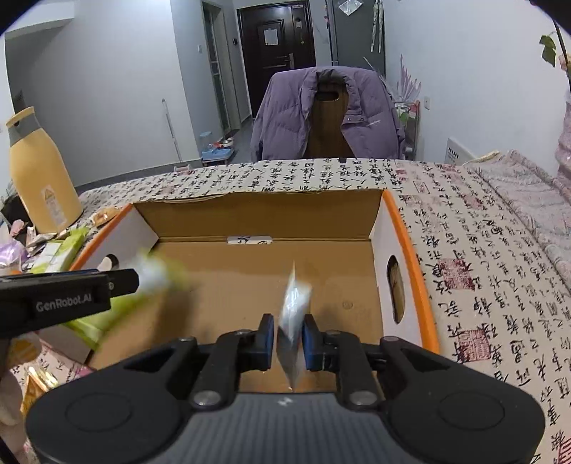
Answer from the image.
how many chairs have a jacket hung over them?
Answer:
There is one chair with a jacket over it.
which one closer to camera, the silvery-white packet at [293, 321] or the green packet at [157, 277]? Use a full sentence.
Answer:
When the silvery-white packet at [293, 321] and the green packet at [157, 277] are compared by distance to the camera, the closer is the silvery-white packet.
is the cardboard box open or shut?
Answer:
The box is open.
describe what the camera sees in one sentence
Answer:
An open brown cardboard box with orange edges sits on a table with a patterned cloth, with black gripper parts in the foreground and a jacket hung on a chair behind.
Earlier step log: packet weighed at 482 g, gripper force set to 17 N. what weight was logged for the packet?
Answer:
482 g
